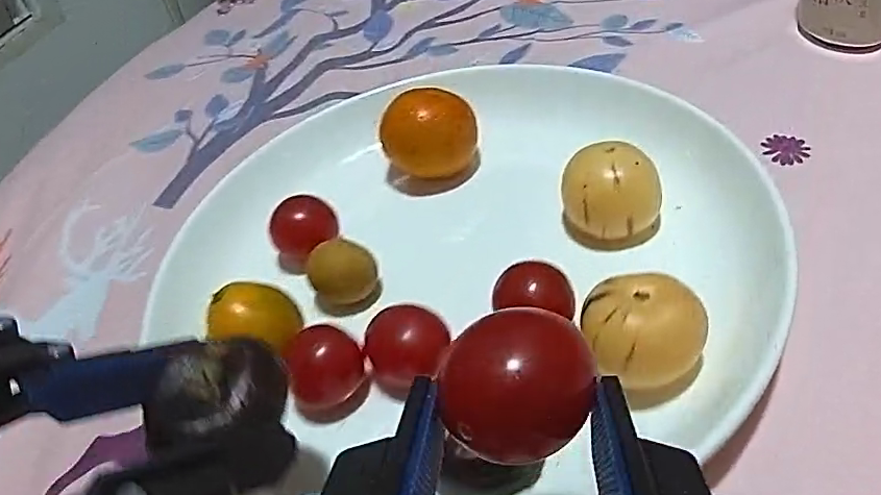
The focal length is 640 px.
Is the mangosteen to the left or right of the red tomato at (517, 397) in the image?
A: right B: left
B: left
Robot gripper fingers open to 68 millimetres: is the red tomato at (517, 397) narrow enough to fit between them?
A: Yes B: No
A: Yes
